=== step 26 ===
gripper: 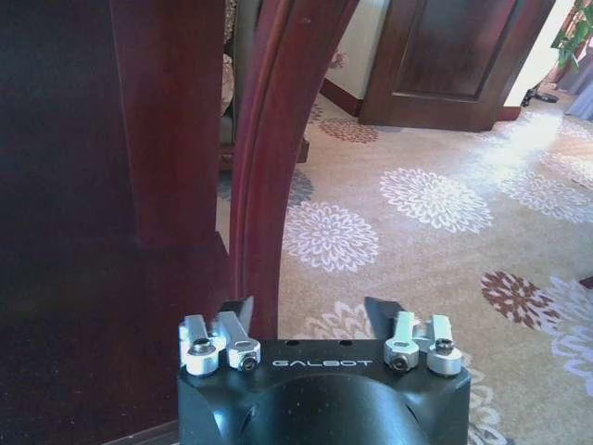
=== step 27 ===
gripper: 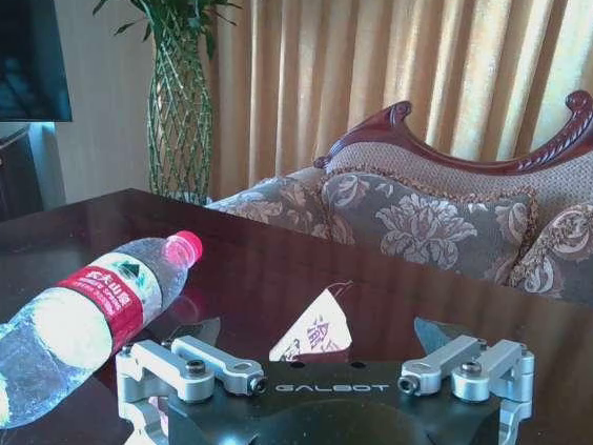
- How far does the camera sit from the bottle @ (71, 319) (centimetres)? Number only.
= 24.3
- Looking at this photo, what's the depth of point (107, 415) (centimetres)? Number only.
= 24.1
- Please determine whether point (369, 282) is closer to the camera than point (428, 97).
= Yes.
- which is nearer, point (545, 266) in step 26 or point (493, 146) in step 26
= point (545, 266) in step 26
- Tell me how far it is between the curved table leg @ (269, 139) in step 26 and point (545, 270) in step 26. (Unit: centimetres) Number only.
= 114.8
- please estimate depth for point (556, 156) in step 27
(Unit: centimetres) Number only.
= 135.3
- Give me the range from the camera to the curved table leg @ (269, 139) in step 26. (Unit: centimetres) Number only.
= 39.2
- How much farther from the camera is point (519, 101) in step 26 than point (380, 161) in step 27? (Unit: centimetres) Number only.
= 85.8
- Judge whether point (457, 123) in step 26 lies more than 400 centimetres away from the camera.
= No.
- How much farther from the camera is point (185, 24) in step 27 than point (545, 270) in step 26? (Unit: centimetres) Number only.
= 62.3
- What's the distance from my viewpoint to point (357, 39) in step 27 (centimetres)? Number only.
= 210.4
